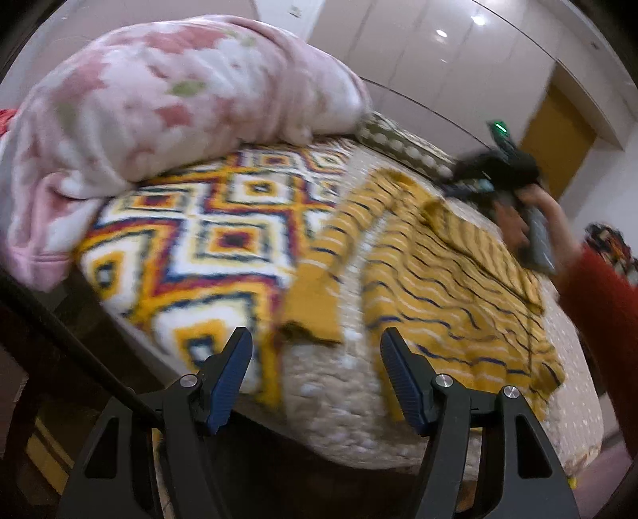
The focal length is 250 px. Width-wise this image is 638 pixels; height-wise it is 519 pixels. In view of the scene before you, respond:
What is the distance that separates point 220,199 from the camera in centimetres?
28.7

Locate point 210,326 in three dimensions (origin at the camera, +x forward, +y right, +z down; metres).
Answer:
(0.167, -0.080, 0.044)

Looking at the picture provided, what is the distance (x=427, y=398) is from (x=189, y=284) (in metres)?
0.184

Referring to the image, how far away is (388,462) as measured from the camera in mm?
149

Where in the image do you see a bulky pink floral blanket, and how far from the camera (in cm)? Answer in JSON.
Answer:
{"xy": [152, 104], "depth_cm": 18.6}

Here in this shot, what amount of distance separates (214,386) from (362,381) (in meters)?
0.128

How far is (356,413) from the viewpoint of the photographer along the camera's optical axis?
0.515 feet

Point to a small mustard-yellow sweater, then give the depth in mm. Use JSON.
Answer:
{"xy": [451, 288], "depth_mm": 297}

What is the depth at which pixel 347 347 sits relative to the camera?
18.5cm

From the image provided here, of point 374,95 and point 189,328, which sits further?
point 374,95

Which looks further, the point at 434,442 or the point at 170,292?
the point at 170,292

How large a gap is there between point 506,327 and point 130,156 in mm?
546

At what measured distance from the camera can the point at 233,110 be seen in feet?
0.942

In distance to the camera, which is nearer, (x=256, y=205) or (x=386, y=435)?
(x=386, y=435)

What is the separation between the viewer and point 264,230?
0.274 metres

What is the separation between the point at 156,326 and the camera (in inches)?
6.16

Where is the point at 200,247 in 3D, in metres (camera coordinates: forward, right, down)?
(0.216, -0.112, -0.020)

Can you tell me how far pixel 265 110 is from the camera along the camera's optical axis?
356 mm

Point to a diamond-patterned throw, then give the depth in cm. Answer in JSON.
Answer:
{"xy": [207, 240], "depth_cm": 22.7}

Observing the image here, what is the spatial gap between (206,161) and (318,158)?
23.7 centimetres
